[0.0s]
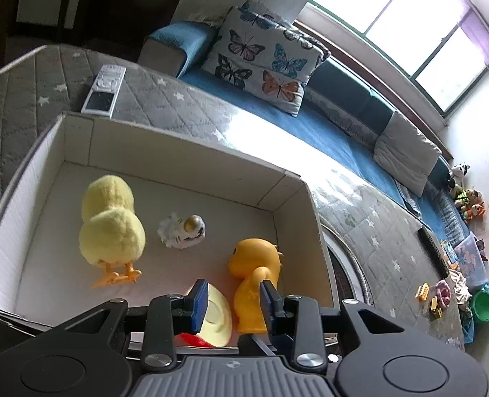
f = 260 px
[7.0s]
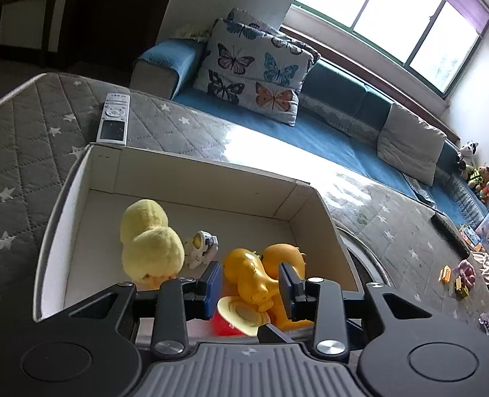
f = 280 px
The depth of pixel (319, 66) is 161.3 centimetres.
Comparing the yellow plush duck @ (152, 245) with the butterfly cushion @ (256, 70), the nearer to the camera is the yellow plush duck.
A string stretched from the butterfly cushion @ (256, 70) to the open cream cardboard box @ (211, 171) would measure 129.7 centimetres.
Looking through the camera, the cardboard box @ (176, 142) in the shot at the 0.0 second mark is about 24.1 centimetres away.
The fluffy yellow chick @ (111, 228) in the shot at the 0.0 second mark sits 16.1 centimetres from the camera.
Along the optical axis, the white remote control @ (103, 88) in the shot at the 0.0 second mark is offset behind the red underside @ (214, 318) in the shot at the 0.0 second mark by 13.7 centimetres.
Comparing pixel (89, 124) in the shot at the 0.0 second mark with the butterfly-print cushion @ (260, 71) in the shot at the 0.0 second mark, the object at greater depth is the butterfly-print cushion @ (260, 71) in the shot at the 0.0 second mark.
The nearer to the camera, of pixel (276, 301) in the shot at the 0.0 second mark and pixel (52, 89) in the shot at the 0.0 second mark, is pixel (276, 301) in the shot at the 0.0 second mark.
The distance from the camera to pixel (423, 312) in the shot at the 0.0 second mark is 39.4 centimetres.
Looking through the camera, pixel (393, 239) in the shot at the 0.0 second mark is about 48.5 centimetres away.
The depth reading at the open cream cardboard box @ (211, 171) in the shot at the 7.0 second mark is 30.1 centimetres.
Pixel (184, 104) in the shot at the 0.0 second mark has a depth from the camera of 41.3 centimetres.
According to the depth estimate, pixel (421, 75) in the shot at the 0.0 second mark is 205.3 centimetres from the camera.
